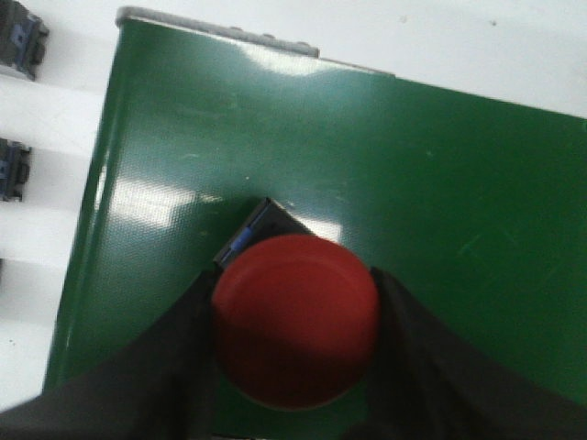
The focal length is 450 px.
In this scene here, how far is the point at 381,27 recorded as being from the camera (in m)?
0.257

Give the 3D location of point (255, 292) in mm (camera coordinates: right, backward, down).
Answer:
(-9, -104, 22)

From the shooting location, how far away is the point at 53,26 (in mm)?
237

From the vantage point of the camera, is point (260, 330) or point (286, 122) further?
point (286, 122)

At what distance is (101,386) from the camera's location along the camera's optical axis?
0.068 meters

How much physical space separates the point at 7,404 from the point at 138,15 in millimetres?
198

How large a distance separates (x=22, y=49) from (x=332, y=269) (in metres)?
0.195

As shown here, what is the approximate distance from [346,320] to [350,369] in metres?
0.012

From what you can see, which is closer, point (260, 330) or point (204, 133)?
point (260, 330)

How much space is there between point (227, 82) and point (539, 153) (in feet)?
0.436

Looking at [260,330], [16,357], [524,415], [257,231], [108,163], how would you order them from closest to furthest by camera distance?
1. [524,415]
2. [260,330]
3. [257,231]
4. [108,163]
5. [16,357]

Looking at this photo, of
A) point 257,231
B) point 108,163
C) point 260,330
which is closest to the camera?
point 260,330

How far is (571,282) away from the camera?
19.0cm

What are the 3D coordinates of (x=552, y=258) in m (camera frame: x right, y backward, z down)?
(0.108, -0.189, 0.025)

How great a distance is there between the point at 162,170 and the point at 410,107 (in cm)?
10.2

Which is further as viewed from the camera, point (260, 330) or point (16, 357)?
point (16, 357)

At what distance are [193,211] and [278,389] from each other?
86 millimetres

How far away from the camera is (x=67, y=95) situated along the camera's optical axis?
236mm

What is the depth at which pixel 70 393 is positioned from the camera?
0.066 metres

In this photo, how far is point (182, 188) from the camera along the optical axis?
0.568 feet

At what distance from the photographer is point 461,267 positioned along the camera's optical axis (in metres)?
0.185

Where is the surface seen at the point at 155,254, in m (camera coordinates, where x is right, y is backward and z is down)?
(-0.053, -0.171, 0.021)

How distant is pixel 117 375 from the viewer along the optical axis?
72 mm
